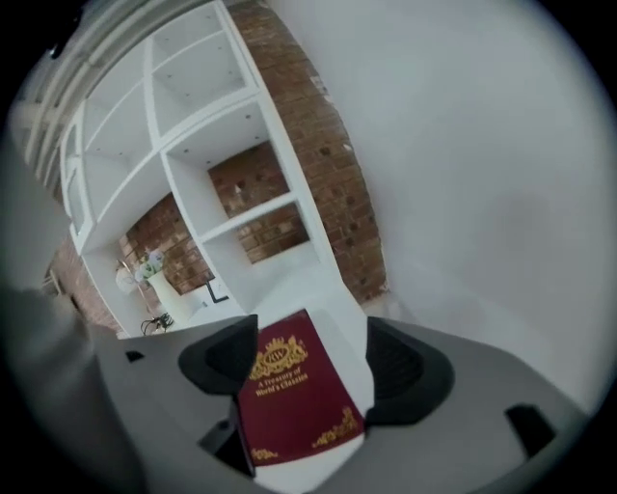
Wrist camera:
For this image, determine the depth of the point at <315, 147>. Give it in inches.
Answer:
21.9 inches
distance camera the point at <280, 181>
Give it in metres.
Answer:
0.575 metres
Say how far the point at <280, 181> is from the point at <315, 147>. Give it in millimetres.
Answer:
218 millimetres
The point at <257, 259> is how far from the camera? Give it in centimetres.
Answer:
64.9 centimetres
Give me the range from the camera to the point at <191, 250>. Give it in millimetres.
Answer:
590 millimetres
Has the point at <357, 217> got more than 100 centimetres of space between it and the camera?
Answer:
No
